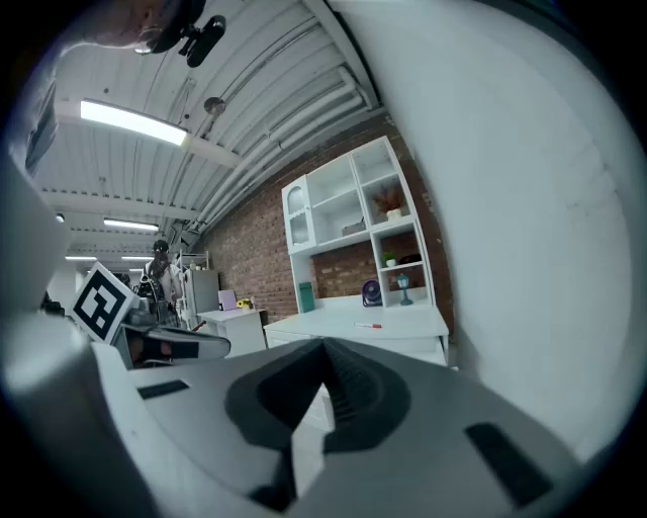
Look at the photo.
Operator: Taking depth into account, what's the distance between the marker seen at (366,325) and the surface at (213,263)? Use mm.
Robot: 3317 millimetres
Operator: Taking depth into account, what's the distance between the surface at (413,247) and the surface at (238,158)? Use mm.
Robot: 2347 millimetres
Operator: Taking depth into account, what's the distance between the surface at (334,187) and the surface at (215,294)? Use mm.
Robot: 2713 millimetres
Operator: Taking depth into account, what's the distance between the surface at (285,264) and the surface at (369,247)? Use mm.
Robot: 975 millimetres
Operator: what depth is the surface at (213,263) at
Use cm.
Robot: 279.5 centimetres
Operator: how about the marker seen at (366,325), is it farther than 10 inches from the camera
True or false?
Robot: True
